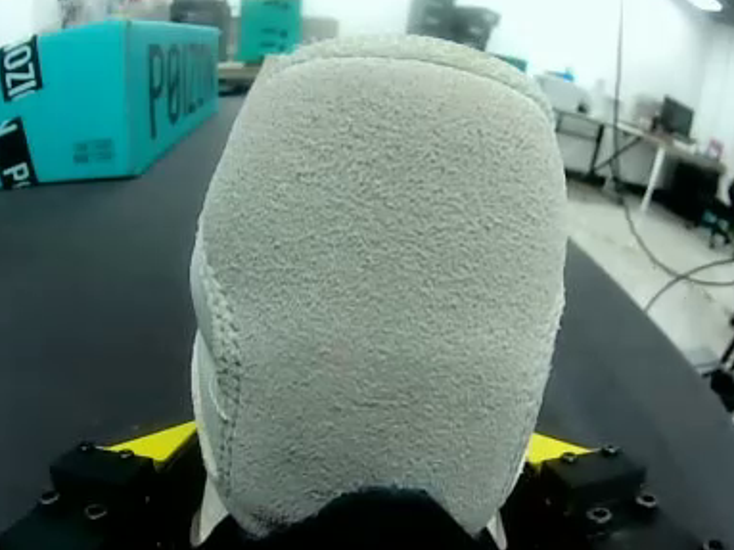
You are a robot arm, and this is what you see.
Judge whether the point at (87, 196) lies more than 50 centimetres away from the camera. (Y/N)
N.
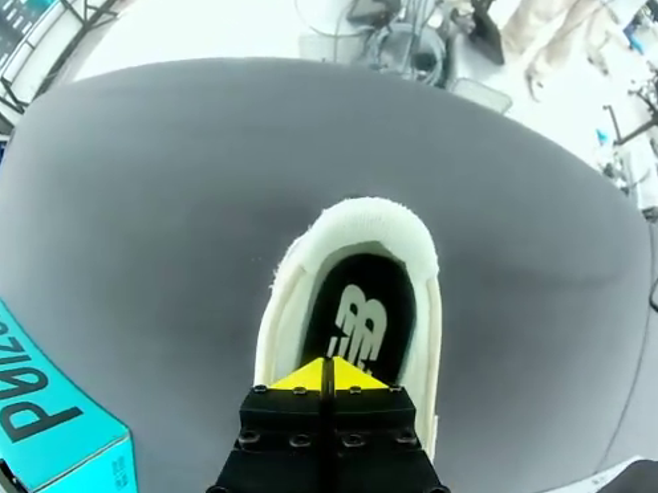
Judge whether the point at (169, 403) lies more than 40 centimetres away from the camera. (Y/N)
N.
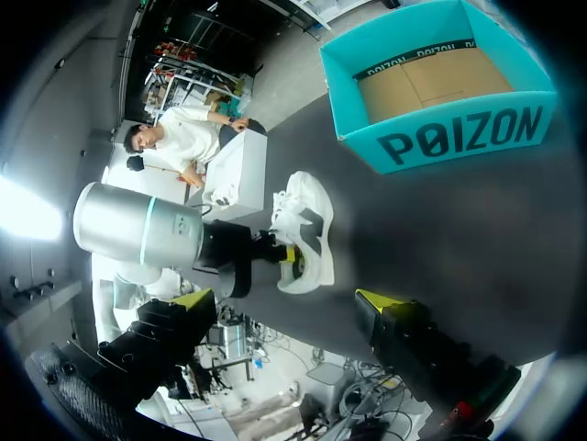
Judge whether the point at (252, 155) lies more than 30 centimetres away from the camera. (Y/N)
Y.
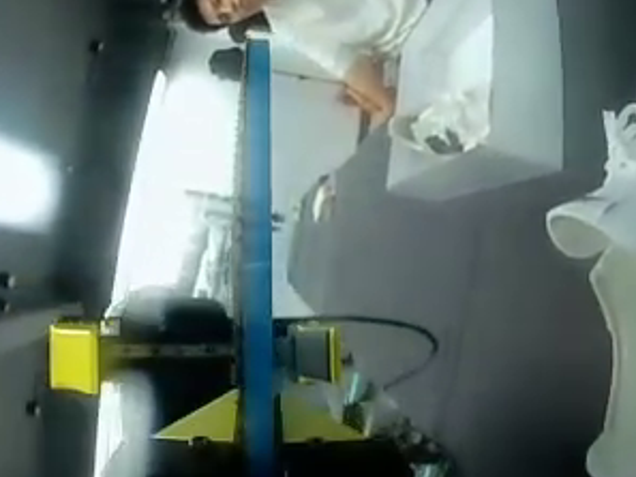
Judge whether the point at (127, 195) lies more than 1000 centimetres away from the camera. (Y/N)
N.
